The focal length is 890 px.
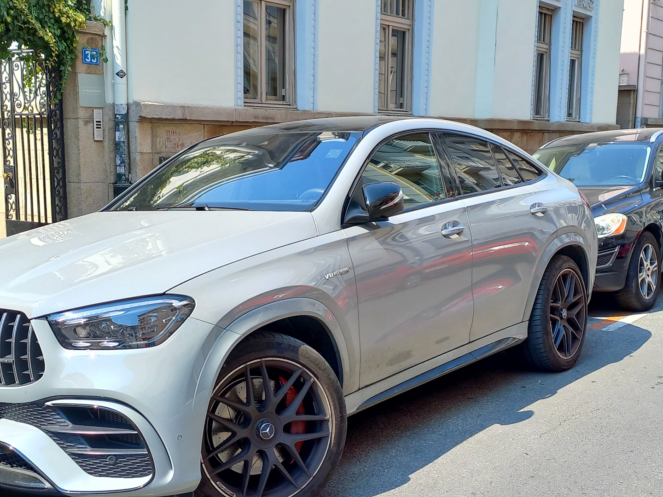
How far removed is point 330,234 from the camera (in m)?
4.17

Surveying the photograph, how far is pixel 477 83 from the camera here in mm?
16249

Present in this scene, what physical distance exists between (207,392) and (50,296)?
0.71 m

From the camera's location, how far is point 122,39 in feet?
31.0

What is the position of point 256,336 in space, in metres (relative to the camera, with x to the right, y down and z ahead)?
(-0.32, 0.37, 3.68)

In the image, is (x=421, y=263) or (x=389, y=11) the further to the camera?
(x=389, y=11)

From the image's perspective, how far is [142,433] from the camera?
326 centimetres

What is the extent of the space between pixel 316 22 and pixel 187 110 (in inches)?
115

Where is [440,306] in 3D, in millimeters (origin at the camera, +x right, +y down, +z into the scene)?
(580, 312, 4780)

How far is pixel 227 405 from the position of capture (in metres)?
3.60

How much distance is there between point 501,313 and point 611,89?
17.1m

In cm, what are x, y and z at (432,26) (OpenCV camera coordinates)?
(164, -362, 1478)

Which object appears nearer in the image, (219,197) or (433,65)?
(219,197)

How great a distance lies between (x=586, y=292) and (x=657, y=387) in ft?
2.73

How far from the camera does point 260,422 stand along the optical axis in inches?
145

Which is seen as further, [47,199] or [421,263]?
[47,199]

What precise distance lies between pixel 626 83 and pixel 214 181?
21.0m

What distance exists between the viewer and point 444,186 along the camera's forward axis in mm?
5185

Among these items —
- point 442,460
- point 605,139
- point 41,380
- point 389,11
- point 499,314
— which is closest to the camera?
point 41,380

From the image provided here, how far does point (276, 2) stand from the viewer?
38.8 ft

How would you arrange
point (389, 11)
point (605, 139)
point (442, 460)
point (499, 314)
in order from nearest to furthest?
point (442, 460), point (499, 314), point (605, 139), point (389, 11)

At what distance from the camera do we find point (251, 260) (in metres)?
3.74

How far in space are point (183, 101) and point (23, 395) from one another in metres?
7.29
